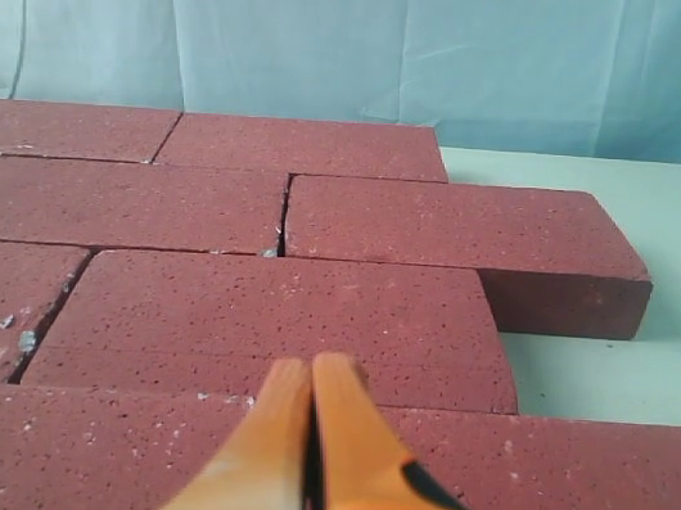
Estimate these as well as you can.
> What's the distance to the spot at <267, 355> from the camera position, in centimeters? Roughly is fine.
The depth is 32 centimeters.
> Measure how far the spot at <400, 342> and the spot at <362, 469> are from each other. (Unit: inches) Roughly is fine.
Estimated: 10 inches.
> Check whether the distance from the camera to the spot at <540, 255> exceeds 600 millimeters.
No.
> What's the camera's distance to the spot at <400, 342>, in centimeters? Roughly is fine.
Around 34 centimeters.
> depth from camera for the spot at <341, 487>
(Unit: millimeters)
It's about 76 millimeters away.
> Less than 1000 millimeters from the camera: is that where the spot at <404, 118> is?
Yes.
